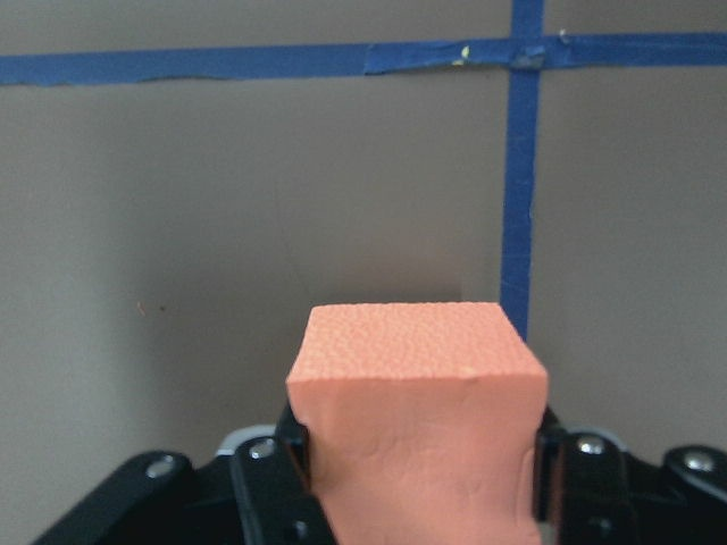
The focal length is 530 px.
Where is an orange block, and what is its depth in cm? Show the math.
Position in the image: (417, 397)
Endpoints: (303, 424), (539, 424)
Apparent size = 539 - 303 = 236 px
Physical size ~ 5.5 cm
Distance = focal length * physical size / apparent size = 530 * 5.5 / 236 = 12.4 cm
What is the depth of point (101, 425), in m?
0.194
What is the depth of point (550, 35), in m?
0.165
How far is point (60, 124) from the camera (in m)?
0.173
